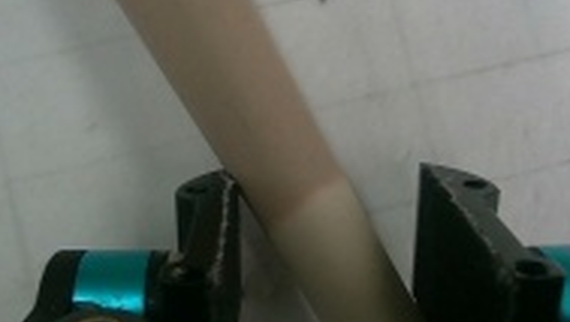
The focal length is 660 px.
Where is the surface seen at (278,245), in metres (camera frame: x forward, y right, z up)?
(0.093, -0.001, -0.012)

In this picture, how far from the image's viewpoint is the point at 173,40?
97mm

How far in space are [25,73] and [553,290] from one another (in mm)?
89

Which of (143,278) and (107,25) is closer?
(143,278)

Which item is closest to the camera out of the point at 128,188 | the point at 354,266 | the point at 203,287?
the point at 203,287

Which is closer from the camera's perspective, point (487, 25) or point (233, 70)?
point (233, 70)

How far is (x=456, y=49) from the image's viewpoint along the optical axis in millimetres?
119

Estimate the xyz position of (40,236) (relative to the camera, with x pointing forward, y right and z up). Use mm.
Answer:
(108, -41, -13)

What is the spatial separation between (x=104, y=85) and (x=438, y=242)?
0.204 feet

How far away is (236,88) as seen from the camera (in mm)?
92

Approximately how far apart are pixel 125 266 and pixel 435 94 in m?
0.067

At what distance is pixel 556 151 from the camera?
0.389 feet

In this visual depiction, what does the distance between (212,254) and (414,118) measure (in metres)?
0.058

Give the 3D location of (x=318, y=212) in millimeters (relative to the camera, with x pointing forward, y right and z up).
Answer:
(90, 4, -7)

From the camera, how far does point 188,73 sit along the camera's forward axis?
98 millimetres

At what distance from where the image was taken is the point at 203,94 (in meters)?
0.094

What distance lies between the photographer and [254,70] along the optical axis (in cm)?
9.3

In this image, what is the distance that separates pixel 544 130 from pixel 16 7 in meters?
0.095

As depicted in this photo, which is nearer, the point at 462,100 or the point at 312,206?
the point at 312,206

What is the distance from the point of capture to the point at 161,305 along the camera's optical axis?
68mm

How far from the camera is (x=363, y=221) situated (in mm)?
92

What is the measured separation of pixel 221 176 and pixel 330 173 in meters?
0.015

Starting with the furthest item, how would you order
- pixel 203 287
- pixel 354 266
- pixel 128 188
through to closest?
pixel 128 188 > pixel 354 266 > pixel 203 287
